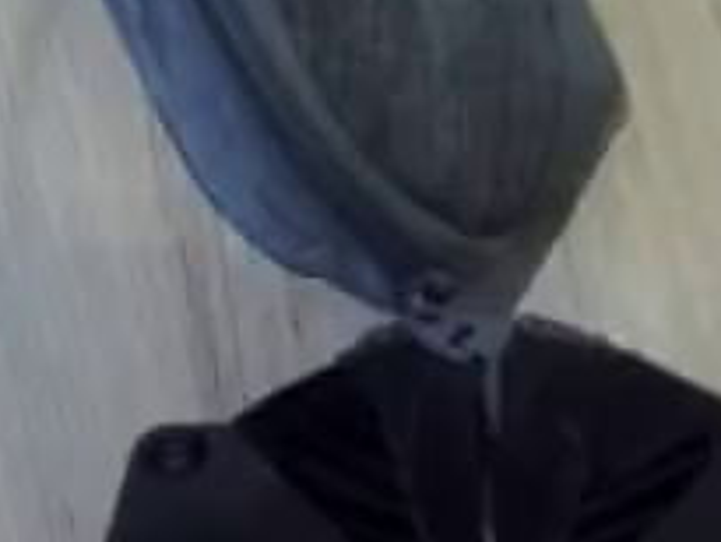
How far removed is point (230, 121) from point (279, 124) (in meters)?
0.02

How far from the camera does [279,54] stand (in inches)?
6.62

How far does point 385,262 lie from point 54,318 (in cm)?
8.5

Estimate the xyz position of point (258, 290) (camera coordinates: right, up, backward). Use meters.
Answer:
(-0.019, -0.004, -0.252)

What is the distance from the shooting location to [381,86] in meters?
0.19

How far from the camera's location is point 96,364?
25.7cm

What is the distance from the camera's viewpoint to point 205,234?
0.837ft

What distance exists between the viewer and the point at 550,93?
0.717 ft

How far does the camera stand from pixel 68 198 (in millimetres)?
261

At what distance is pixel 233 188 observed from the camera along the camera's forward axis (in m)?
0.21

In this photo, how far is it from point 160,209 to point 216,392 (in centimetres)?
3.8

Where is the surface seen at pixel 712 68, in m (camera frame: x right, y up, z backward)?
(0.067, 0.038, -0.238)

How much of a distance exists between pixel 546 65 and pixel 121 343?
10.0 centimetres

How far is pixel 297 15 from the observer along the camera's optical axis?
6.66 inches

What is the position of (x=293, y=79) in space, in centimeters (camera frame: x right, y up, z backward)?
(-0.9, 2.5, -17.0)

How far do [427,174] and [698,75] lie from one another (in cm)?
6.6

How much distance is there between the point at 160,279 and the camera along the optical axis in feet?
0.84
